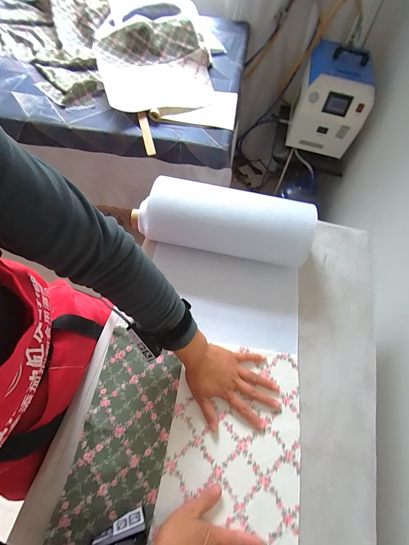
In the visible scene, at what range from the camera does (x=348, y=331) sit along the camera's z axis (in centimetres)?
48.0

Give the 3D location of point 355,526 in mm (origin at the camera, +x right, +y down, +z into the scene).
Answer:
(223, 376, 356)

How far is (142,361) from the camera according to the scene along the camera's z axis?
0.443 m

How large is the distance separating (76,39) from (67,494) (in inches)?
57.40

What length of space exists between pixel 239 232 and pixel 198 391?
0.300 m

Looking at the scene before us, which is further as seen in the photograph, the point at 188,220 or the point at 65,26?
the point at 65,26

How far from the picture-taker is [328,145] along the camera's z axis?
1.151 meters

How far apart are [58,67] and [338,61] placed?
3.809ft

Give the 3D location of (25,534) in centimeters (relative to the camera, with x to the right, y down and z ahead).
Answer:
(-25.2, 36.9, 33.8)

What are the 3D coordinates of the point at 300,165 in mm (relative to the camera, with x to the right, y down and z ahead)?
(501, -559, 1253)

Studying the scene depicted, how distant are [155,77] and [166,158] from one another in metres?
0.348

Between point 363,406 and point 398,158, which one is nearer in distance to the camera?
point 363,406

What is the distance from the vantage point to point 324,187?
4.260ft

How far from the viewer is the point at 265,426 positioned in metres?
0.405

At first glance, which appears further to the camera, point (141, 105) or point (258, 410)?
point (141, 105)

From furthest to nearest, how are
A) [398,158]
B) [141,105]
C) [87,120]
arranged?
[398,158], [141,105], [87,120]

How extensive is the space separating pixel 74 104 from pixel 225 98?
20.81 inches

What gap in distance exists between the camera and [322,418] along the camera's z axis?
1.338 feet

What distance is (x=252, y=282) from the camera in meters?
0.522

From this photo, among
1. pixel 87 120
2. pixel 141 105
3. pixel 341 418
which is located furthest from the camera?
pixel 141 105

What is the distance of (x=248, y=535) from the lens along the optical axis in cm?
34.6

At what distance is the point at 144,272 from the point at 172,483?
0.332m

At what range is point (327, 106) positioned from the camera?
102.4cm
